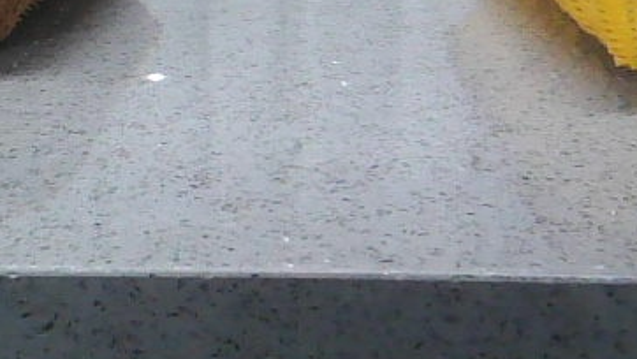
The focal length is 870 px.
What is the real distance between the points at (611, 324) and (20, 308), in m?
0.175
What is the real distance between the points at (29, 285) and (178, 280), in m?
0.044
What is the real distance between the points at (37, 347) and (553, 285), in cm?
15.5
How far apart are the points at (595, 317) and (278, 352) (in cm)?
9.4
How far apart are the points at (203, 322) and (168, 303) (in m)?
0.012
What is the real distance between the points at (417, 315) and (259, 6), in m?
0.653
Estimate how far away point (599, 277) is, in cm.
25.1
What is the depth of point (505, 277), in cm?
25.2
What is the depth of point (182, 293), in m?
0.253
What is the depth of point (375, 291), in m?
0.251
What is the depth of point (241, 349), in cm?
26.1
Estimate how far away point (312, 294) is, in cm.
25.3
